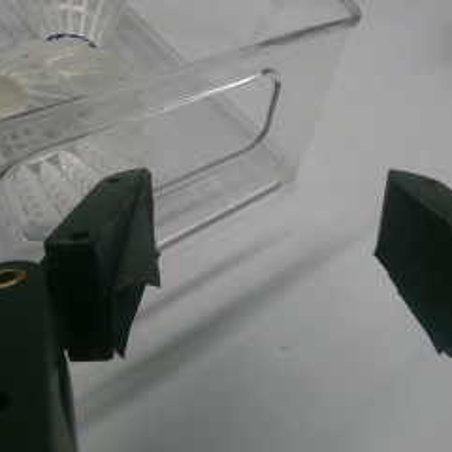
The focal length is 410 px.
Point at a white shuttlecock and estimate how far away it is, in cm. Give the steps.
Pixel: (59, 17)
Edge pixels: (31, 23), (113, 23)
Span in the image = 113 − 31 = 82 px
True span ≈ 3.6 cm
Distance from the camera = focal length × true span ÷ span in the image = 410 × 3.6 ÷ 82 = 18.0 cm
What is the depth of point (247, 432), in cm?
12.5
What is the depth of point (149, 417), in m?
0.12
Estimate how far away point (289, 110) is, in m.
0.22
